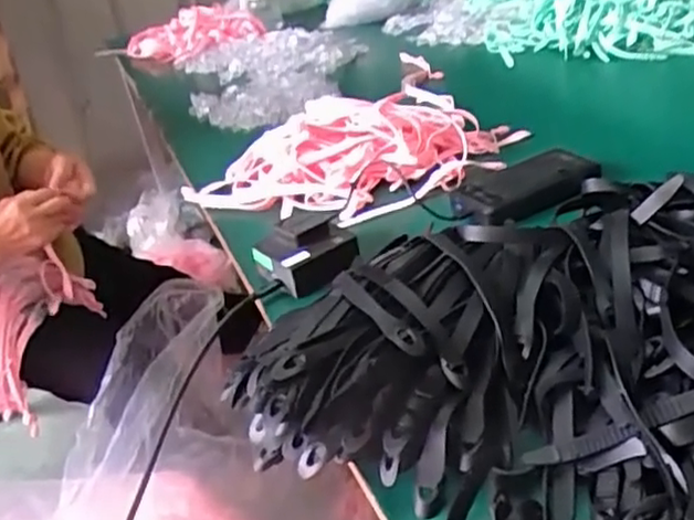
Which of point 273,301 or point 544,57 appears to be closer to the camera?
point 273,301

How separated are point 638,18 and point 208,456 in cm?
99.7

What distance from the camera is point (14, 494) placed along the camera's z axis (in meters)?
0.989

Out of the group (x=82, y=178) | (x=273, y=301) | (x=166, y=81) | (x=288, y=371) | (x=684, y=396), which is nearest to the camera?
(x=684, y=396)

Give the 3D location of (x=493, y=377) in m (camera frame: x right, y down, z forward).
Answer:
(0.099, 0.078, 0.472)

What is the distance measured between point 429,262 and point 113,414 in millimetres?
765

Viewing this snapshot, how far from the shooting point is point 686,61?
1.063m

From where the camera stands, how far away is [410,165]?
2.678 ft

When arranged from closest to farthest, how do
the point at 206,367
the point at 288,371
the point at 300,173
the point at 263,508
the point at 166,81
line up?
the point at 288,371 < the point at 300,173 < the point at 263,508 < the point at 206,367 < the point at 166,81

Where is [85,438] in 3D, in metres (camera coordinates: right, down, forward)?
(-0.387, 0.265, 1.105)

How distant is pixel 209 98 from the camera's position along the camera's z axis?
4.233 feet

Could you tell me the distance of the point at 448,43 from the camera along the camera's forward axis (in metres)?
1.404

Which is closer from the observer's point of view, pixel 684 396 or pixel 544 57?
pixel 684 396

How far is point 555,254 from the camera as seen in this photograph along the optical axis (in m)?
0.541

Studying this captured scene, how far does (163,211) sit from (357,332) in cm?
193.0

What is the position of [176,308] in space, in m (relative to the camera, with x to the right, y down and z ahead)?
(-0.293, 0.083, 1.258)

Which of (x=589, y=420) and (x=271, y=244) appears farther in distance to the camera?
(x=271, y=244)

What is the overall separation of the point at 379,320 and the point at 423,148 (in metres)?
0.380

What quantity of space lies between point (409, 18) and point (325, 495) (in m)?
1.068

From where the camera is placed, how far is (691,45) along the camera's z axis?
108.6cm

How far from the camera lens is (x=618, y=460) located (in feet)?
1.338

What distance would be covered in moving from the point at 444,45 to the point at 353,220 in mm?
752

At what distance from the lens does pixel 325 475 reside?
1338 millimetres
